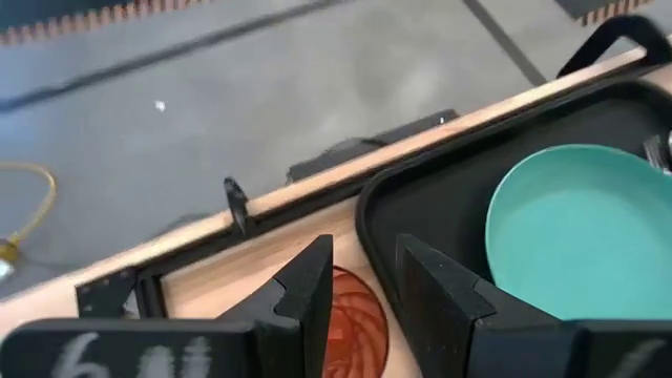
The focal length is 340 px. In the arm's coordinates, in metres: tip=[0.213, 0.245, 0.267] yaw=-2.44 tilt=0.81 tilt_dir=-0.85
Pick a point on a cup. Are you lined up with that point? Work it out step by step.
Cup: at (352, 321)
Where the gripper would land, going straight down: (355, 325)
Gap right in the image: about -0.004 m
Gap up in the image: about 0.003 m
Image right, in the arm's axes = (cos(yaw), sin(yaw)) = (cos(-2.44), sin(-2.44)) = (-0.764, -0.645)
Image up, in the arm's axes = (-sin(yaw), cos(yaw)) = (0.645, -0.764)
Move = gap right * image right + gap up * image up = -0.004 * (-0.764, -0.645) + 0.003 * (0.645, -0.764) = (0.005, 0.000) m
Target = tip + move = (0.213, 0.245) + (0.005, 0.000) = (0.218, 0.245) m
Distance to move = sqrt(0.005^2 + 0.000^2) = 0.005 m
Lined up (within 0.02 m)? 0.005 < 0.02, so yes
